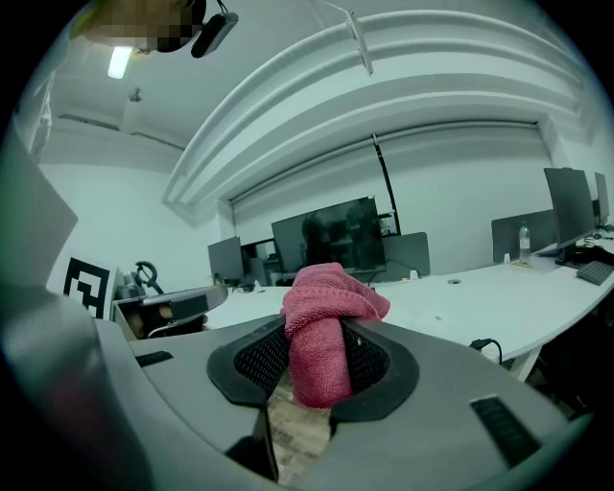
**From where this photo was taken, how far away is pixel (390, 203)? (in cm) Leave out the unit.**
94.3

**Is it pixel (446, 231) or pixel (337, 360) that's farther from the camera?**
pixel (446, 231)

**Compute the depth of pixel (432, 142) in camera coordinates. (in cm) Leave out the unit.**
73.2

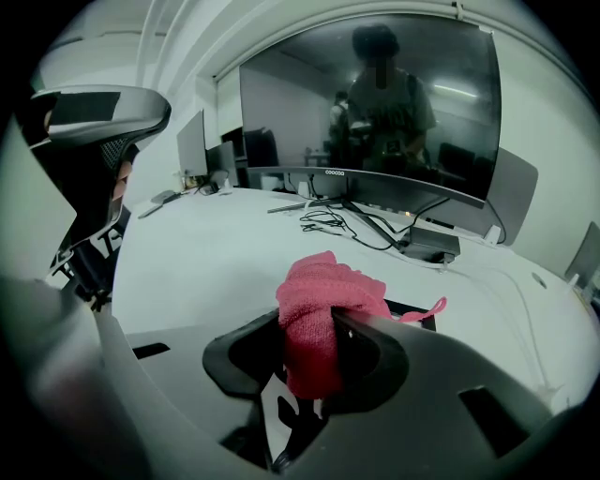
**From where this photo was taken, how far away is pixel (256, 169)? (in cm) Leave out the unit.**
40.1

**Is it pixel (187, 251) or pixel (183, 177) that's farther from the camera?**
pixel (183, 177)

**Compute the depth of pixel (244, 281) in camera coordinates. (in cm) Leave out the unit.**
17.4

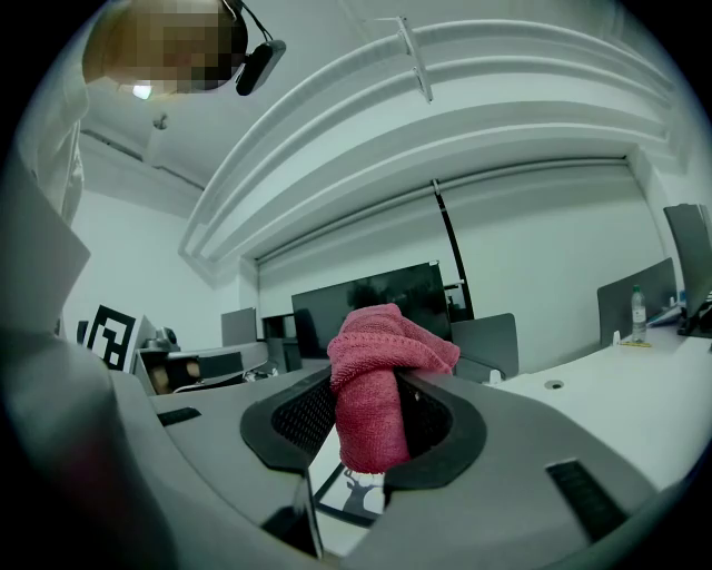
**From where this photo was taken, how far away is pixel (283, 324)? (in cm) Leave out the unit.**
154.7

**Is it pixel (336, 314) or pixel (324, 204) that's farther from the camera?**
pixel (324, 204)

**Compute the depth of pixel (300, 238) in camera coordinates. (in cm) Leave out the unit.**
131.6

